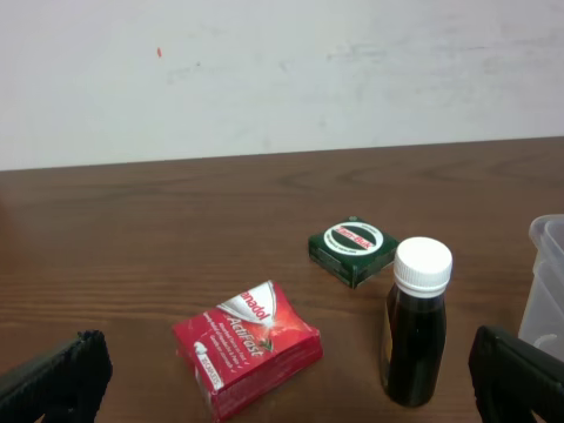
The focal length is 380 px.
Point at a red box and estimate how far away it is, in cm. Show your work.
Location: (247, 342)
Edge pixels: (195, 374), (300, 318)
Apparent span = sqrt((300 - 195)^2 + (374 - 318)^2) = 119 px
Real span ≈ 8.1 cm
Distance from the camera = focal length * real span / apparent span = 380 * 8.1 / 119 = 25.9 cm
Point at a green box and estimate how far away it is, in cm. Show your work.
Location: (351, 248)
Edge pixels: (326, 230), (380, 268)
Apparent span = sqrt((380 - 326)^2 + (268 - 230)^2) = 66 px
Real span ≈ 6.4 cm
Distance from the camera = focal length * real span / apparent span = 380 * 6.4 / 66 = 36.8 cm
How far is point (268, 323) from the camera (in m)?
0.28
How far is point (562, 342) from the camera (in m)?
0.24
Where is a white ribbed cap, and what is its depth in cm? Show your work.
Location: (422, 256)
Edge pixels: (423, 237), (423, 297)
Apparent span = 297 - 237 = 60 px
Real span ≈ 3.4 cm
Distance from the camera = focal length * real span / apparent span = 380 * 3.4 / 60 = 21.5 cm
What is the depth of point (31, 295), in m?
0.38
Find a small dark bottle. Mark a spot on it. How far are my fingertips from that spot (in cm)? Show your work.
Where the fingertips would meet: at (276, 347), depth ≈ 9.5 cm
Small dark bottle: at (414, 329), depth ≈ 21.7 cm
Forward = object depth - fingertip depth = 21.7 - 9.5 = 12.2 cm
Right of the fingertips ≈ 7.7 cm
Down from the fingertips ≈ 3.3 cm
Straight-line distance = sqrt(forward^2 + right^2 + down^2) = sqrt(12.2^2 + 7.7^2 + 3.3^2) = 14.8 cm
